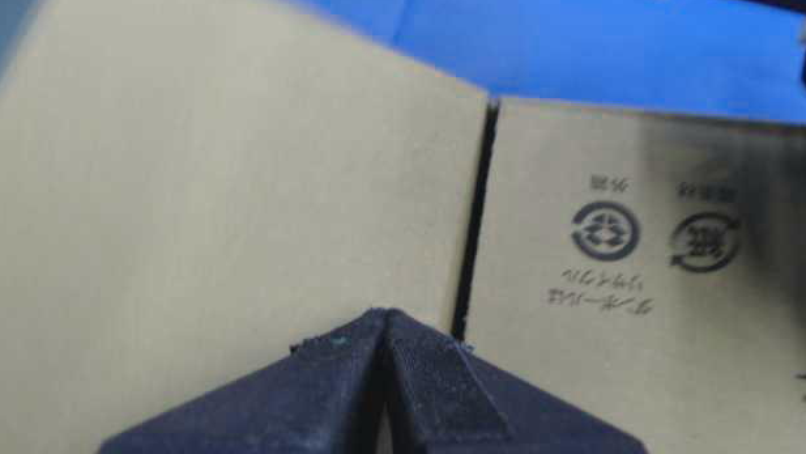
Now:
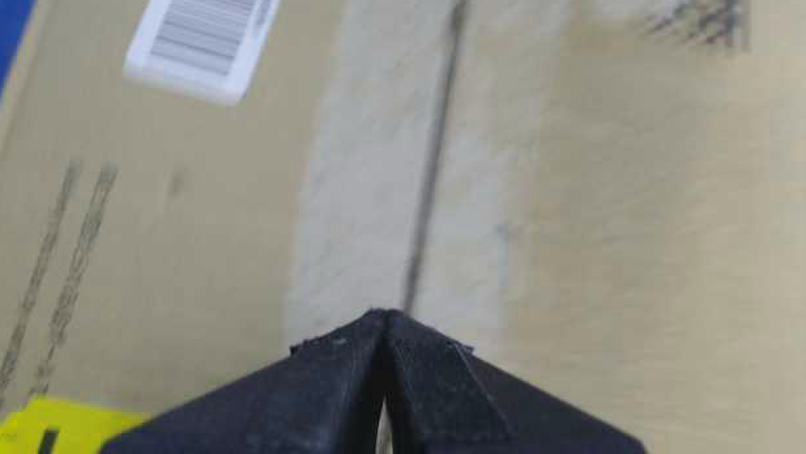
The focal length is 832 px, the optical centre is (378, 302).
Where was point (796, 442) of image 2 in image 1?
out of view
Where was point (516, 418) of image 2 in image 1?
on the gripper
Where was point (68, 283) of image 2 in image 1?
out of view
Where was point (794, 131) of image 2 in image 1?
out of view
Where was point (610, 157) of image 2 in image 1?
out of view
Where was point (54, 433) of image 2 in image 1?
out of view
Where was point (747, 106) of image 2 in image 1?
out of view
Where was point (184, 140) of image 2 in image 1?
out of view
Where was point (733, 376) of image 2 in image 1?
out of view
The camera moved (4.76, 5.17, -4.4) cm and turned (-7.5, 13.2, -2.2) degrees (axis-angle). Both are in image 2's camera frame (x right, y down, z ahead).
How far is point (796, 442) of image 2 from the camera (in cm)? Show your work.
In image 1: out of view, so can't triangulate
Depth ≈ 20.7 cm
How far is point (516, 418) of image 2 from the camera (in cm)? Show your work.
In image 1: it moves with the camera, so can't triangulate
Depth ≈ 8.3 cm
